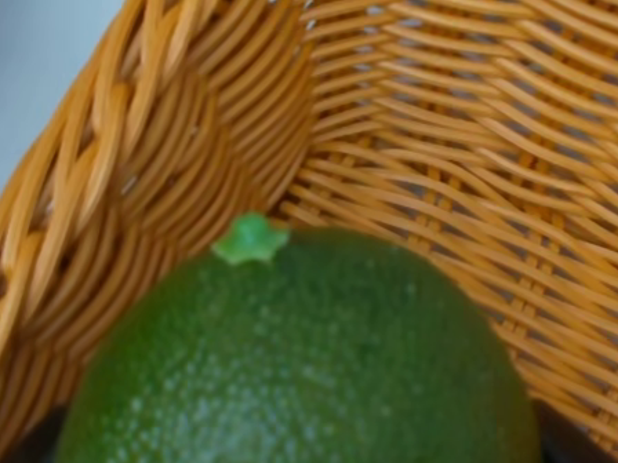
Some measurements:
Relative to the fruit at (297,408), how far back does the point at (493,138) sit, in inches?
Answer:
4.2
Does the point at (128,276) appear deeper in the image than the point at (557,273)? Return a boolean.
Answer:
False
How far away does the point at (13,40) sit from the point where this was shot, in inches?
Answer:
8.1
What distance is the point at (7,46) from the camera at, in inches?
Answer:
8.1
